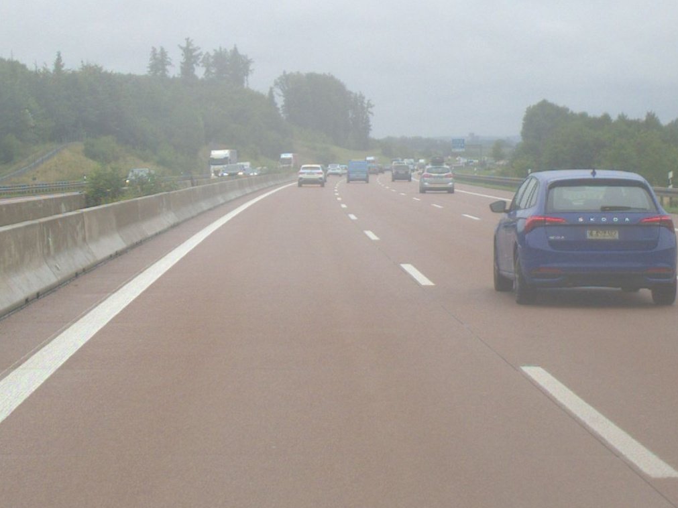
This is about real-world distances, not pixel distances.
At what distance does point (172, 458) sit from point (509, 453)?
1814 mm

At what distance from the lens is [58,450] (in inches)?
487

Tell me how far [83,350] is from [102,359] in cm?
77

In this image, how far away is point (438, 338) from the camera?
20.2m

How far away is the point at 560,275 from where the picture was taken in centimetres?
2297

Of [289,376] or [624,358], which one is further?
[624,358]

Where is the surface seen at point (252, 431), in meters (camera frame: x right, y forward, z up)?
(-0.50, 13.26, -1.02)

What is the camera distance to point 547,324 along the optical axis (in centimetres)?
2252

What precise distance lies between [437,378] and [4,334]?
5510mm

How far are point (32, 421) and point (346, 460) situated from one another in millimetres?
2578

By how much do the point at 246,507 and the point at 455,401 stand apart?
4900mm

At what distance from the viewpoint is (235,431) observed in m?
13.2

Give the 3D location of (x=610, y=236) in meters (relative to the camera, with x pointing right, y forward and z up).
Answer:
(2.69, 22.84, 0.17)

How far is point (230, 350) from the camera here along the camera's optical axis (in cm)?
1905

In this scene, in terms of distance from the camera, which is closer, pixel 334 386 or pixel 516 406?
pixel 516 406

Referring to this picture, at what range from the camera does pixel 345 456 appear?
12229 millimetres

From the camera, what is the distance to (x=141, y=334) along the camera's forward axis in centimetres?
2070

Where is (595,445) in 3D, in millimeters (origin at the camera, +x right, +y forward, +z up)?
(1422, 12777, -1051)

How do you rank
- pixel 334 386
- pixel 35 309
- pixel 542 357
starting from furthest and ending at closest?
pixel 35 309
pixel 542 357
pixel 334 386

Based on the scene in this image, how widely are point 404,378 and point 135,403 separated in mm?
2539

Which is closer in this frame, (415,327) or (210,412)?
(210,412)

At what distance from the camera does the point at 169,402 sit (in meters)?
14.9

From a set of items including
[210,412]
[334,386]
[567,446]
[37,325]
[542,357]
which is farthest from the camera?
[37,325]
